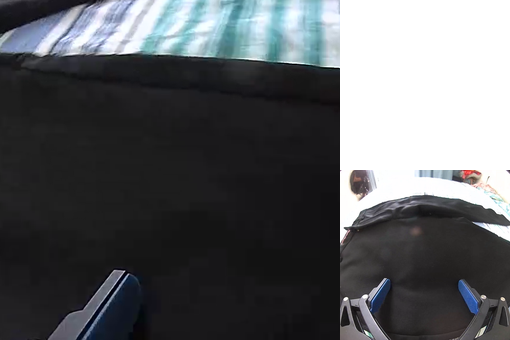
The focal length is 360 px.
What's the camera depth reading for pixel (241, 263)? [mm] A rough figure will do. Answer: Approx. 108 millimetres.
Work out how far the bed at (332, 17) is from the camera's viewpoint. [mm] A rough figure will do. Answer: Approx. 167 millimetres.
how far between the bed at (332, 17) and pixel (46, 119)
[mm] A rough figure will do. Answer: Approx. 158 millimetres.
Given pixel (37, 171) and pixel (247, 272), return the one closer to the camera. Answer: Pixel (247, 272).
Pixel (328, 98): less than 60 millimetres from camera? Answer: Nope.
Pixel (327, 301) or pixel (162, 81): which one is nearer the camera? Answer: Pixel (327, 301).
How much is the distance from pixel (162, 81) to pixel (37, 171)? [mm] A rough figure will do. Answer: Approx. 70 millimetres.
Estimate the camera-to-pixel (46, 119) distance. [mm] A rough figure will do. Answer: Approx. 174 millimetres.
